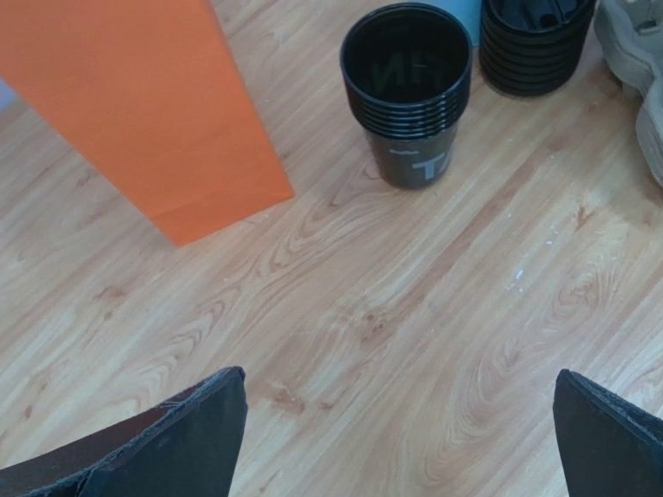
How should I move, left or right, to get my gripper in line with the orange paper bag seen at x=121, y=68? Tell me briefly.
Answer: Looks like left.
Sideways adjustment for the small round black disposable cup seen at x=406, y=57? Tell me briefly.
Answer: From here, 2mm to the right.
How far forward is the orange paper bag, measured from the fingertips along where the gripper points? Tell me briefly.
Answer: 227mm from the fingertips.
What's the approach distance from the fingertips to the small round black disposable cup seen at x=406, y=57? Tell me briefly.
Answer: I'd say 343mm.
